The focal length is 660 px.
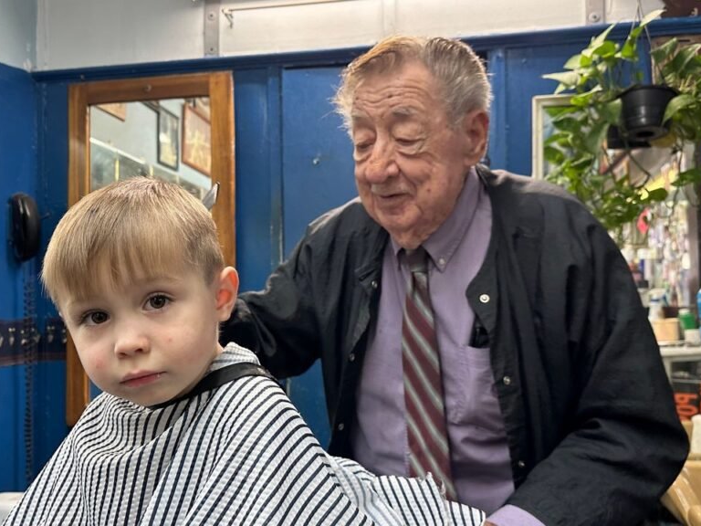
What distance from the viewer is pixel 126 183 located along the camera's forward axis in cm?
104

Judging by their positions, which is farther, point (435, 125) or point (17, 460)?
point (17, 460)

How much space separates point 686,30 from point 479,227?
1910 millimetres

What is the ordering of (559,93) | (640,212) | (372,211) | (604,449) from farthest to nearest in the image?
1. (559,93)
2. (640,212)
3. (372,211)
4. (604,449)

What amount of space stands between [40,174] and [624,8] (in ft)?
9.05

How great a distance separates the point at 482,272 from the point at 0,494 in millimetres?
2458

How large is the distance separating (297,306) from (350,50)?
177 centimetres

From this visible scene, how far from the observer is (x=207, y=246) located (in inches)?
40.5

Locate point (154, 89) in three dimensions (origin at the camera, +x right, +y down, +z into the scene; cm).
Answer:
(-94, -84, 315)

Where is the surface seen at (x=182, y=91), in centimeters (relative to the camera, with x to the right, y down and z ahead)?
(-80, -81, 312)

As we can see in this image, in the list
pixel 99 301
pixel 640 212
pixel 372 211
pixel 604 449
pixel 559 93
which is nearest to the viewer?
pixel 99 301

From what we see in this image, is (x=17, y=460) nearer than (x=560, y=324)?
No

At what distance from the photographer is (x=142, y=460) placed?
1.01 metres

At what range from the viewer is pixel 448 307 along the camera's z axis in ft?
4.56

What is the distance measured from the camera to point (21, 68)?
3111 mm

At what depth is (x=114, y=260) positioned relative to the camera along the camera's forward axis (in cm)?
92

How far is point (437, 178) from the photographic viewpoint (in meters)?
1.36

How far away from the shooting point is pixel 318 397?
2967 millimetres

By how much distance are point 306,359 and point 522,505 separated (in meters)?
0.64

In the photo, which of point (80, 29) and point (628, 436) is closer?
point (628, 436)

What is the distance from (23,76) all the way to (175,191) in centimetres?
256

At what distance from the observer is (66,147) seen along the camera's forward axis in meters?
3.21

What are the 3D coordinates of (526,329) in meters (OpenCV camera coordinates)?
(0.33, 0.13, 1.28)
